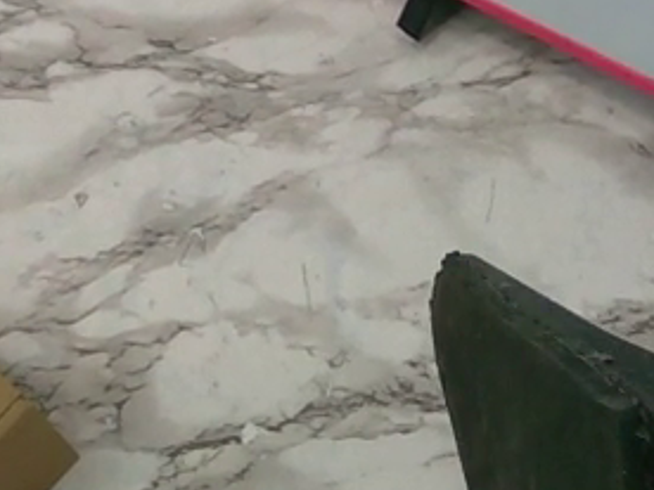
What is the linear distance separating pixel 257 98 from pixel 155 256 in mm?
91

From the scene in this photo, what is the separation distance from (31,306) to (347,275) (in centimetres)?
13.3

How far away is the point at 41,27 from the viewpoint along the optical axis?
1.657ft

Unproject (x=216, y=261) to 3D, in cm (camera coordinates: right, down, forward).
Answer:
(-4.8, 0.7, 43.3)

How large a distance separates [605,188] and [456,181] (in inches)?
2.30

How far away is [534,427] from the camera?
0.115 metres

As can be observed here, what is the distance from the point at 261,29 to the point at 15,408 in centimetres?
23.0

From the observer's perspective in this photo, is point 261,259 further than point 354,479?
Yes

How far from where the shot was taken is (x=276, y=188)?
0.448 m

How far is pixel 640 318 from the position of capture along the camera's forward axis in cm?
41.0

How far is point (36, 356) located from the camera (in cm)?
41.8

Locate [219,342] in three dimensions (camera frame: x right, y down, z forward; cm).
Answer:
(-4.5, 3.8, 41.6)

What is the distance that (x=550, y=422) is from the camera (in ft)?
0.359

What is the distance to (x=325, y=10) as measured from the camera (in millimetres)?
494

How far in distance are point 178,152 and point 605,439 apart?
38.1cm

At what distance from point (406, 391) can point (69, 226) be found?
6.37 inches

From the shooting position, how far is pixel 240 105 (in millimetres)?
472

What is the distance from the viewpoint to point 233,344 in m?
0.416

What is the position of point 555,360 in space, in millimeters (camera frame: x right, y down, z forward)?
(22, 11, 107)
